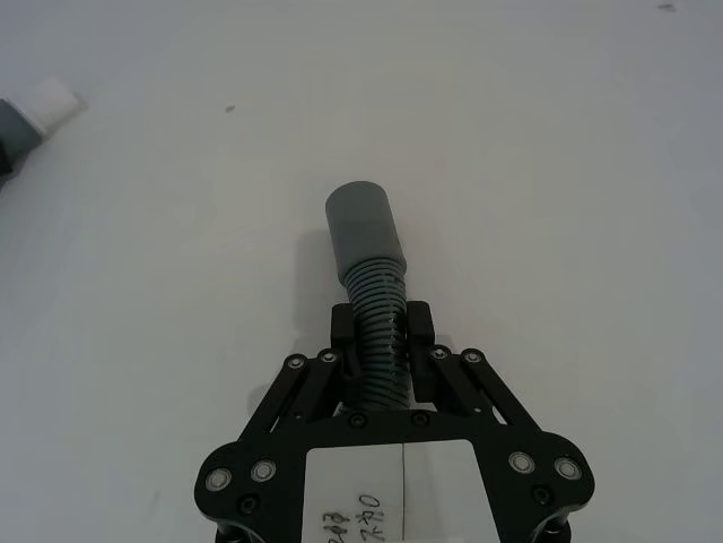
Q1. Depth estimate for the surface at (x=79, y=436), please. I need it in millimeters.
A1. 175

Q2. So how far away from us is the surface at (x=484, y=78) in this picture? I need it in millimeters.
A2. 244

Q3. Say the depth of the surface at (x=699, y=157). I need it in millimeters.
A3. 213

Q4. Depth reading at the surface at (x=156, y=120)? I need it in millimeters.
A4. 247

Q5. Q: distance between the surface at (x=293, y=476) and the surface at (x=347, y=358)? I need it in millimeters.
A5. 54

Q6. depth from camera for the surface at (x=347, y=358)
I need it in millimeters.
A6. 153

